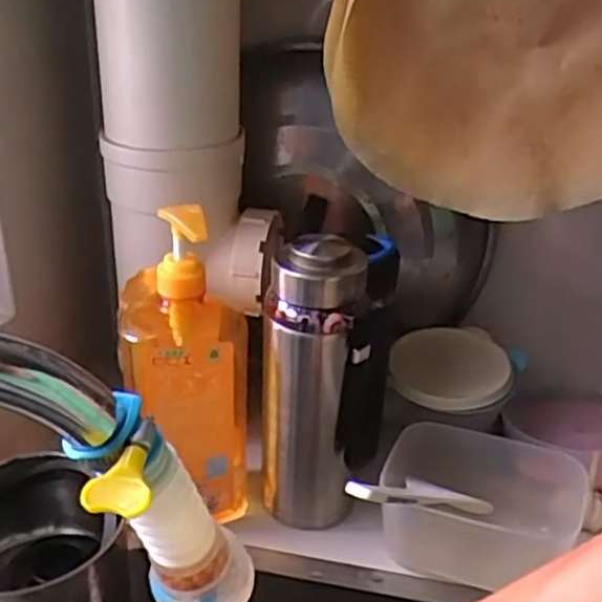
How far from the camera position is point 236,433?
0.600 metres

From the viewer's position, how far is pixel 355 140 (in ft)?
1.850

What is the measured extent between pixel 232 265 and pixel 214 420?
130 mm

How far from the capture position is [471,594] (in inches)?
22.73

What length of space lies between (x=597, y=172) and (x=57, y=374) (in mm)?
438

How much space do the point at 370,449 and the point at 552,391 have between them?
194 mm

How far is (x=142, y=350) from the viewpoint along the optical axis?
545 millimetres

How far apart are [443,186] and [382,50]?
0.357 feet

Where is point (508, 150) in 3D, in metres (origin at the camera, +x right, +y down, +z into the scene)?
(0.152, -0.110, 0.574)

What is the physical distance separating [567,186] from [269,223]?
0.233 m

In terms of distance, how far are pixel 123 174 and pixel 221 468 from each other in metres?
0.246

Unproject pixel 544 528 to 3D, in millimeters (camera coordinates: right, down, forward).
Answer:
(202, 189, 639)

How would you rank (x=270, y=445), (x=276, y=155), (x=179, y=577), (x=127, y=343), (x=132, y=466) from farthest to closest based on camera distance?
1. (x=276, y=155)
2. (x=270, y=445)
3. (x=127, y=343)
4. (x=179, y=577)
5. (x=132, y=466)

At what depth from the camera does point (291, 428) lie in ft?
1.935

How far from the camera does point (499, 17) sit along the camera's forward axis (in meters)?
0.531

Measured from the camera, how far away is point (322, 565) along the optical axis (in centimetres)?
59.4

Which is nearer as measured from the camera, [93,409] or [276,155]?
[93,409]

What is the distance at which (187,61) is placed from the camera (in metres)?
0.578

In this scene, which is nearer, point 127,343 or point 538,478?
point 127,343

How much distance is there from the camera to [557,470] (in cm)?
66.4

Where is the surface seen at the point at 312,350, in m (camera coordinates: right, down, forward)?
(0.008, 0.036, 0.554)

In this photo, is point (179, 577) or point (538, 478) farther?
point (538, 478)

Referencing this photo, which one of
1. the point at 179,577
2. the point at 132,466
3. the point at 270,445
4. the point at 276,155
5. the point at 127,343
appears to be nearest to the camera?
the point at 132,466
